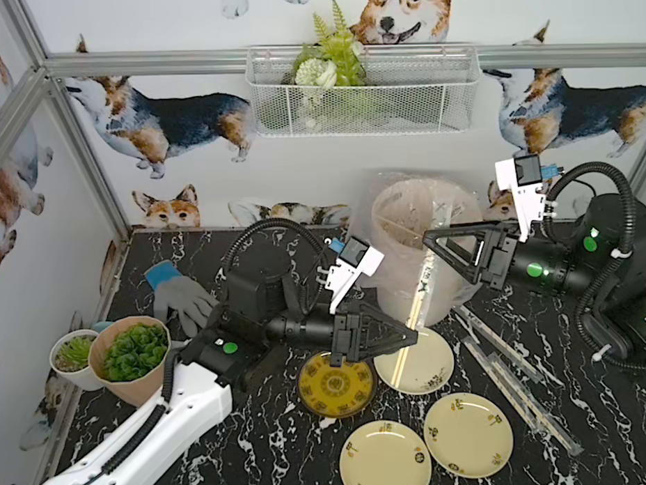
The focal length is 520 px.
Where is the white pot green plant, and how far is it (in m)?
(69, 350), 0.909 m
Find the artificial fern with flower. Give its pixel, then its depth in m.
(331, 80), 0.830 m
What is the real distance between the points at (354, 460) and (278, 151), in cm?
65.9
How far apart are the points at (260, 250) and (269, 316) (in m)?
0.07
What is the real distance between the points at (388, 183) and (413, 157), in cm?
20.1
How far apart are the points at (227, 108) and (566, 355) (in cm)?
83.8
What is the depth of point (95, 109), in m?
1.04
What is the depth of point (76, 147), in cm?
105.3
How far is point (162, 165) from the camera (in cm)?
115.2
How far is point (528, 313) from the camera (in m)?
1.08
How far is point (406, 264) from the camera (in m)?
0.87
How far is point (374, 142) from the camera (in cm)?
111.9
